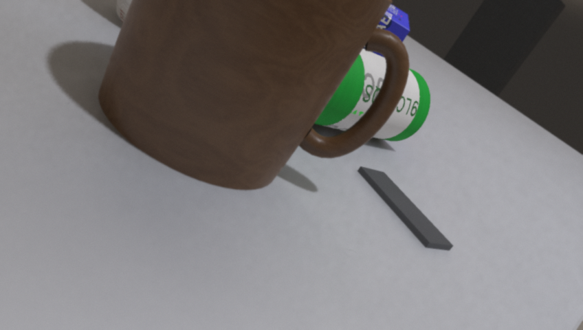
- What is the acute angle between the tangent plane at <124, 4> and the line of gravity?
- Approximately 20°.
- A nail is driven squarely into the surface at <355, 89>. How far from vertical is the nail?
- Approximately 70°.
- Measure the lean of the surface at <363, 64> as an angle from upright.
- Approximately 56°.
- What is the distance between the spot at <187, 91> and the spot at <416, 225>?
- Approximately 14.9 centimetres.
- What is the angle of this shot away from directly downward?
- Approximately 69°.
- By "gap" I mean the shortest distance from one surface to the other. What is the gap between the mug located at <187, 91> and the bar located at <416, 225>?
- Approximately 5.8 centimetres.
